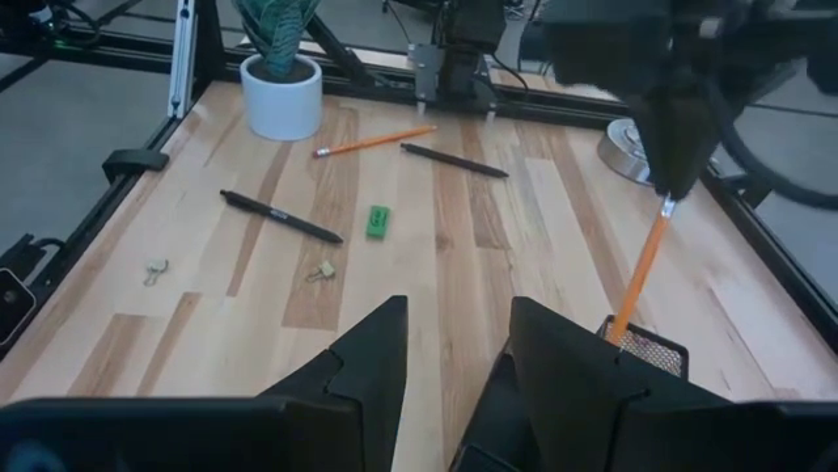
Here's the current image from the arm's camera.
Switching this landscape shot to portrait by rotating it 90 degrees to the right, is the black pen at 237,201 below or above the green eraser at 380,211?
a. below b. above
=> b
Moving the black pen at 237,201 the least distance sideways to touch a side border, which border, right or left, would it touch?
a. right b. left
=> b
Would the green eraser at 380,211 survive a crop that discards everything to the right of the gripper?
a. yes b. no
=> a
